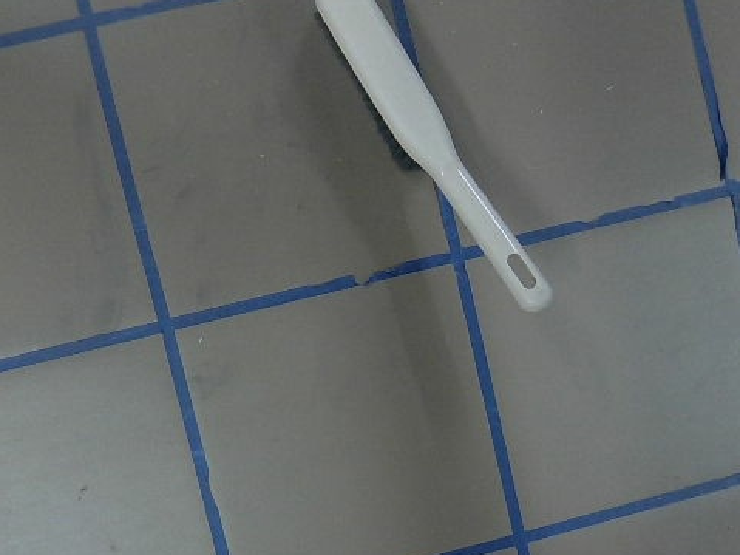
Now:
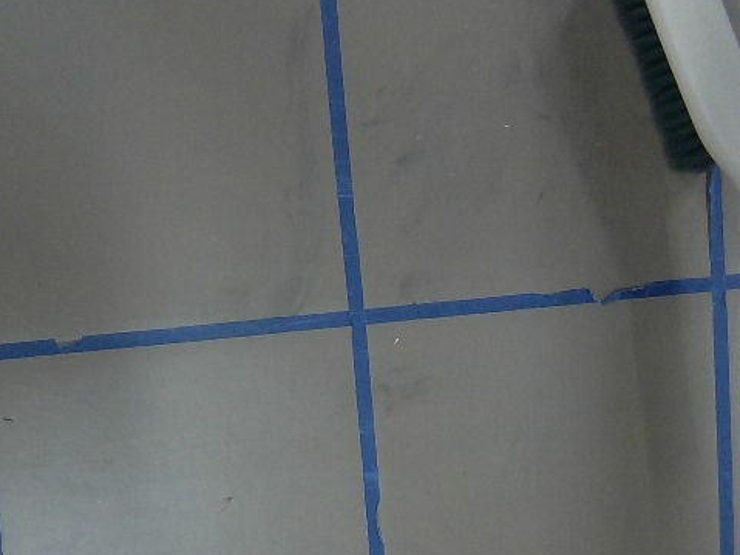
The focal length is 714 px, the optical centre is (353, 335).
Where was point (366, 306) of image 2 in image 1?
[172, 315]
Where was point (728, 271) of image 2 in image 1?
[463, 245]
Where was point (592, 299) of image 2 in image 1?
[355, 283]
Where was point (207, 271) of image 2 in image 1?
[37, 305]
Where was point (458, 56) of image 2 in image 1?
[213, 106]
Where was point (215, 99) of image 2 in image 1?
[22, 168]
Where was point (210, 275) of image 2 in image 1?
[40, 309]
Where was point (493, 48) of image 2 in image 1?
[240, 96]
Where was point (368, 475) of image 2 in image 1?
[195, 453]
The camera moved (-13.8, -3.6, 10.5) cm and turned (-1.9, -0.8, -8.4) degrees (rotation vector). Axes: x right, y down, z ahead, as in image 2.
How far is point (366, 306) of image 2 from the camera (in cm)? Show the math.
Match in image 1: (172, 315)
Lens distortion: small
With the camera's turn undone = (172, 315) rotated by (1.9, 0.8, 8.4) degrees = (189, 266)
Parallax in x = 189 - 366 = -177 px
Pixels from centre = 189 - 353 = -164 px
Depth = (focal length * move right - pixels from centre * move ahead) / parallax = (714 * (-13.8) - (-164) * 10.5) / (-177) = (-9853.2 - (-1722)) / (-177) = -8131.2 / (-177) = 45.9 cm
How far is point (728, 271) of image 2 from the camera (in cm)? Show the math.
Match in image 1: (463, 245)
Lens distortion: small
With the camera's turn undone = (463, 245) rotated by (1.9, 0.8, 8.4) degrees = (487, 239)
Parallax in x = 487 - 728 = -241 px
Pixels from centre = 487 - 353 = 134 px
Depth = (focal length * move right - pixels from centre * move ahead) / parallax = (714 * (-13.8) - 134 * 10.5) / (-241) = (-9853.2 - 1407) / (-241) = -11260.2 / (-241) = 46.7 cm
